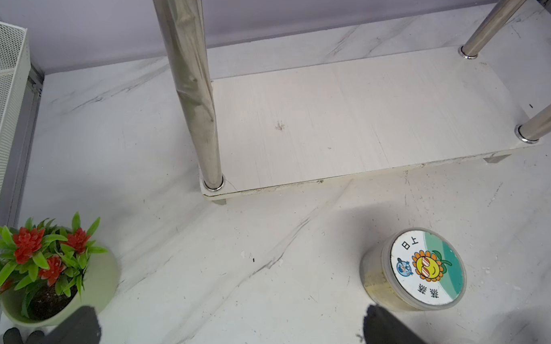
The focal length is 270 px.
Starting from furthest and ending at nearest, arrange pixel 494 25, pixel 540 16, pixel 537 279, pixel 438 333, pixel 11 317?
pixel 540 16 > pixel 494 25 > pixel 537 279 > pixel 438 333 > pixel 11 317

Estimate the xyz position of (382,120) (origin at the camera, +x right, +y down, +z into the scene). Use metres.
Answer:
(0.157, -0.073, 0.445)

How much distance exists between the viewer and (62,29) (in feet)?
1.558

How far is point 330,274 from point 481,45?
432 mm

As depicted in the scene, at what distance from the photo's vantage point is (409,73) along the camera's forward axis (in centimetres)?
49.3

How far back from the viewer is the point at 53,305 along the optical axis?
287 millimetres

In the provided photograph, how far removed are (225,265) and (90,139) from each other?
32.5 centimetres

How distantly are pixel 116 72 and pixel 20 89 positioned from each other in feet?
0.802

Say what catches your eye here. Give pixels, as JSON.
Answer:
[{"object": "potted plant", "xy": [50, 268]}]

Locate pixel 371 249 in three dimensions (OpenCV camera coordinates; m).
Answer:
(0.127, 0.099, 0.399)

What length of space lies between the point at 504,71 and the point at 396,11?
0.247 meters

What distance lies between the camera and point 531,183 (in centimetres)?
50.1

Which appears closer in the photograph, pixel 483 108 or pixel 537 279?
pixel 537 279

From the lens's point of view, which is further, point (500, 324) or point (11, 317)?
point (500, 324)

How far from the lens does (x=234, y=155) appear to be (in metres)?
0.392

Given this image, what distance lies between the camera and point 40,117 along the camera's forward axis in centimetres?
45.7

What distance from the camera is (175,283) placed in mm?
369

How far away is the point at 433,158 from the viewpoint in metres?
0.424
